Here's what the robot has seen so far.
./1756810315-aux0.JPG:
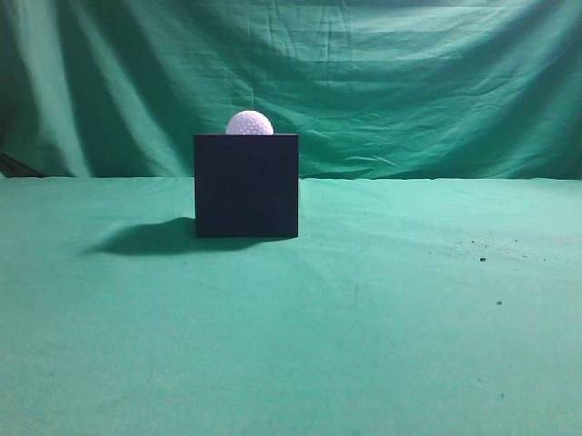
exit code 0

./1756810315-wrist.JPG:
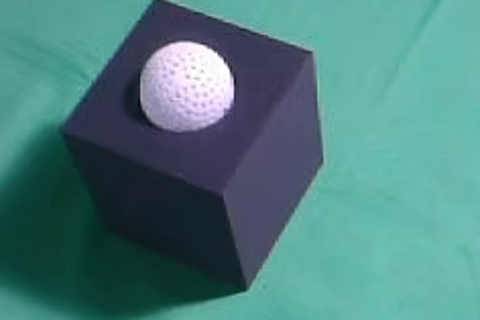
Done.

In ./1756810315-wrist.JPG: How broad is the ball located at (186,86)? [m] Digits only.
0.037
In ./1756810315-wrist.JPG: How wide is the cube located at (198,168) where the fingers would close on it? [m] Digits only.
0.109
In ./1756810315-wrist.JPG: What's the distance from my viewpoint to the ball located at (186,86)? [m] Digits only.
0.406
